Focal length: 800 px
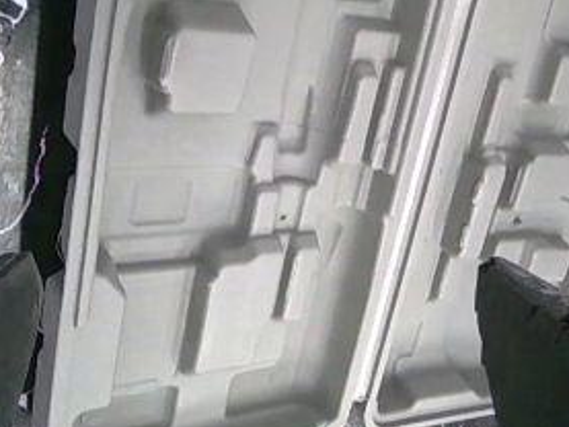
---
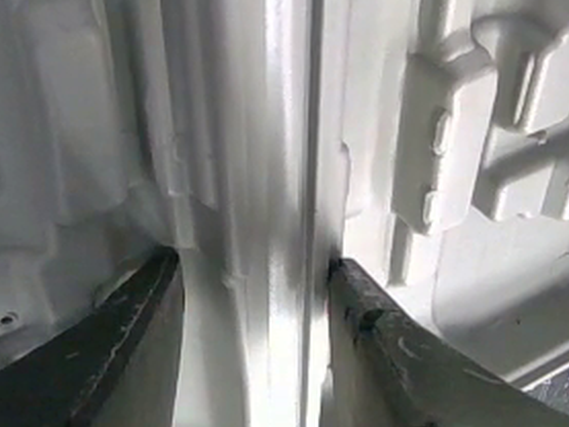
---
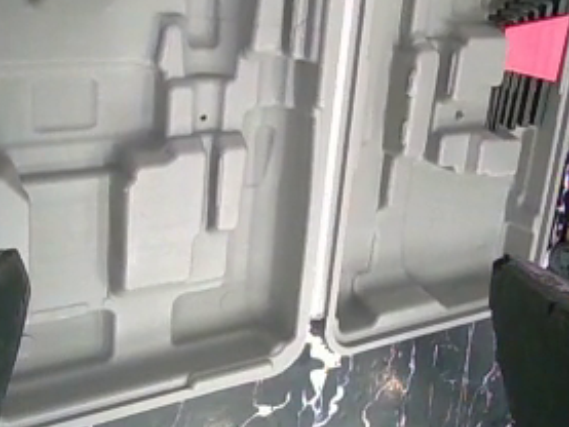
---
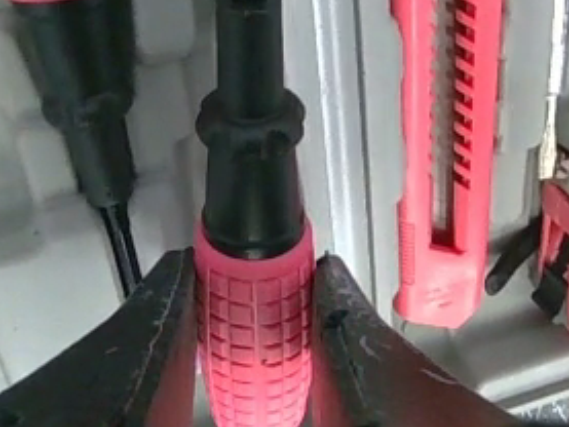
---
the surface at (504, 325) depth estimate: 21.8 centimetres
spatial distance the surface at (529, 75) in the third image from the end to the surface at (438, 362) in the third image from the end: 7.8 centimetres
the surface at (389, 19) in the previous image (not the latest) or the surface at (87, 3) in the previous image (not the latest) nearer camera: the surface at (87, 3) in the previous image (not the latest)
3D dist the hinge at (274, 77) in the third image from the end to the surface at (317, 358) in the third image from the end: 7.5 centimetres
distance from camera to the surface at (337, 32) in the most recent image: 14.4 centimetres
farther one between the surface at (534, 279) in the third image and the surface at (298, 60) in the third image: the surface at (298, 60) in the third image
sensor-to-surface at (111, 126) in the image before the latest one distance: 24.3 centimetres
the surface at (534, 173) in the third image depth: 35.7 centimetres
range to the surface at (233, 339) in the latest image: 13.8 centimetres
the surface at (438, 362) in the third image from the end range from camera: 9.4 centimetres
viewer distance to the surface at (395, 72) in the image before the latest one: 29.7 centimetres
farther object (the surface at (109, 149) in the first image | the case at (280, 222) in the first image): the case at (280, 222) in the first image
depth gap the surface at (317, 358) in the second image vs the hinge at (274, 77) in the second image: 5.5 centimetres
